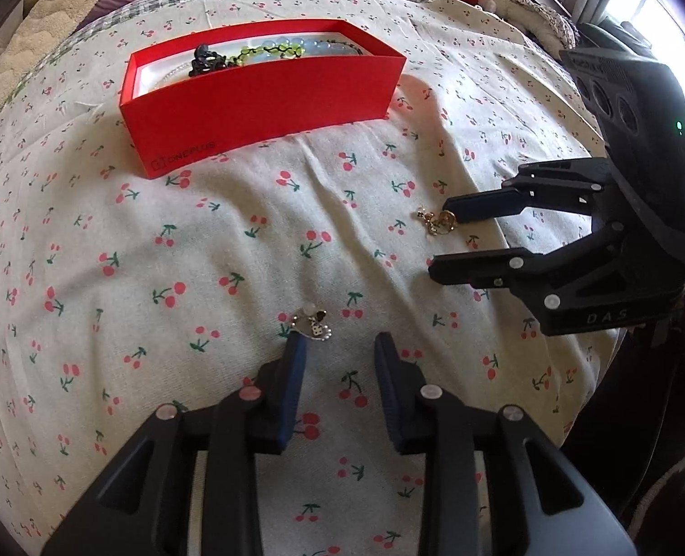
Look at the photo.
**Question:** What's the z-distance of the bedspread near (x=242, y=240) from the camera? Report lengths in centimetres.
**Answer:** The scene depth at the bedspread near (x=242, y=240) is 13.0 centimetres.

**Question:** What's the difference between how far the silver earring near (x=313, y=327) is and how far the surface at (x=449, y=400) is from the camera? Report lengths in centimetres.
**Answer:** The depth of the silver earring near (x=313, y=327) exceeds that of the surface at (x=449, y=400) by 5.0 centimetres.

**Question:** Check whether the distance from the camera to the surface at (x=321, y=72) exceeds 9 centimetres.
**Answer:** Yes

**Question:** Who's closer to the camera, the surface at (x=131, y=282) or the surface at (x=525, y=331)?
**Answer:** Out of the surface at (x=131, y=282) and the surface at (x=525, y=331), closest to the camera is the surface at (x=131, y=282).

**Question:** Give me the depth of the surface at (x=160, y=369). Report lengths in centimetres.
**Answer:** From where the picture was taken, the surface at (x=160, y=369) is about 9.6 centimetres away.

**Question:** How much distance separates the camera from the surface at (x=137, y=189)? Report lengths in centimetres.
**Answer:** The scene depth at the surface at (x=137, y=189) is 12.0 centimetres.

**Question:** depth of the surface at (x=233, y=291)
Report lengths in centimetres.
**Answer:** The surface at (x=233, y=291) lies at roughly 12.0 centimetres from the camera.

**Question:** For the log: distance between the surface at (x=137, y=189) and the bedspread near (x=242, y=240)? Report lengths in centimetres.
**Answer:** The vector from the surface at (x=137, y=189) to the bedspread near (x=242, y=240) has a length of 7.3 centimetres.

